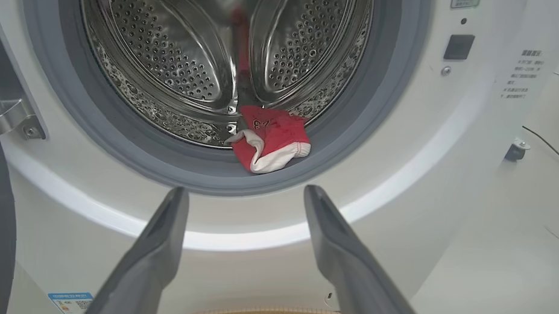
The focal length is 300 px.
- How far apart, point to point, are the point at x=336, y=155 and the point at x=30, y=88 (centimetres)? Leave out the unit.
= 28.1
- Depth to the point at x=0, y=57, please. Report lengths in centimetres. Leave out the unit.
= 19.3
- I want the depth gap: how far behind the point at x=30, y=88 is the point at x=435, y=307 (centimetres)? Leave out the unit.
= 39.0
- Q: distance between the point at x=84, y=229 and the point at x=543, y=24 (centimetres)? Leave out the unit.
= 45.5
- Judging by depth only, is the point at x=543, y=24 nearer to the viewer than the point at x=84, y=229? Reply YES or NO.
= YES
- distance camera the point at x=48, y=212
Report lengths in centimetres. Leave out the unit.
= 27.0
